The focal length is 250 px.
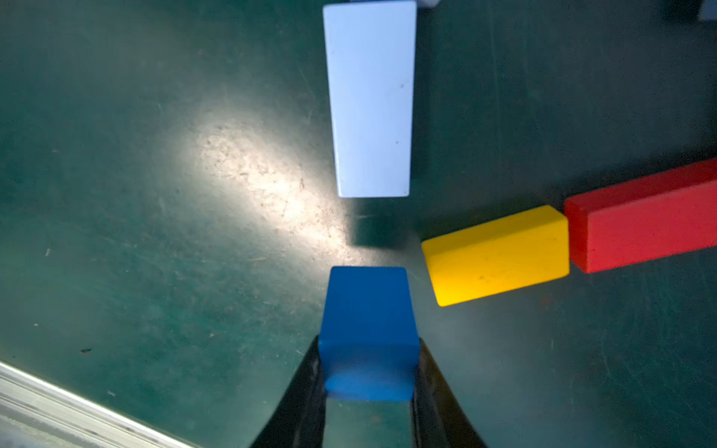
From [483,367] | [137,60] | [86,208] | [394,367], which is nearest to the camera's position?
[394,367]

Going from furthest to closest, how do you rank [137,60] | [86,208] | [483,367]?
1. [483,367]
2. [86,208]
3. [137,60]

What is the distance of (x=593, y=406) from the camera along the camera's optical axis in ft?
0.540

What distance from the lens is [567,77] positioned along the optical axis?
0.304 feet

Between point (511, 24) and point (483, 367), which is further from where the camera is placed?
point (483, 367)

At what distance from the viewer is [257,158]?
109 millimetres

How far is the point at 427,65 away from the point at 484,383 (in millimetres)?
176

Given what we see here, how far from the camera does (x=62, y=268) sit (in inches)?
5.47

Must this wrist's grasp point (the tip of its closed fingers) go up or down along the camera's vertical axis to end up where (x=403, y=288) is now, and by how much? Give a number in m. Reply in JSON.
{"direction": "up", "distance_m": 0.029}

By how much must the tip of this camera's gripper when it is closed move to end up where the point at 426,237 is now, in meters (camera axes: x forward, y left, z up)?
(0.027, -0.029, 0.043)

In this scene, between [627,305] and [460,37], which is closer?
[460,37]

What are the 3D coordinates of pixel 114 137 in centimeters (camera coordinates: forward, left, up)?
(10.9, 10.5, 3.3)

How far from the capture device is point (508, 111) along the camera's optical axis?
0.322ft

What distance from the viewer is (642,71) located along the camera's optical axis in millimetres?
91

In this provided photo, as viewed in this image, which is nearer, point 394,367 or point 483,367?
point 394,367

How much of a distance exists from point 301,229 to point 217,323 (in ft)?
0.271

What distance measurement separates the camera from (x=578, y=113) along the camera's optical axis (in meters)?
0.098

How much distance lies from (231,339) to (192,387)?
0.195 ft

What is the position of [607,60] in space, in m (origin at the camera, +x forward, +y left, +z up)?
(0.090, -0.091, 0.053)

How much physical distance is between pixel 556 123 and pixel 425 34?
0.200ft

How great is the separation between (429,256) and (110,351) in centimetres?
21.2

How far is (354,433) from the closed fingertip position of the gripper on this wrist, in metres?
0.138

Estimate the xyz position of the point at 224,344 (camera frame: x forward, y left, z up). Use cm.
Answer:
(15.7, 8.2, -7.3)

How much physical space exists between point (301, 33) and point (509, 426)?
0.252m

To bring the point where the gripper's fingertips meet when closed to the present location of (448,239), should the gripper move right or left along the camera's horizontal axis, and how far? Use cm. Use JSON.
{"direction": "right", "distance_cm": 3.8}

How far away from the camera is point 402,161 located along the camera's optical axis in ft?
0.309

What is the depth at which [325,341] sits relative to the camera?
2.84 inches
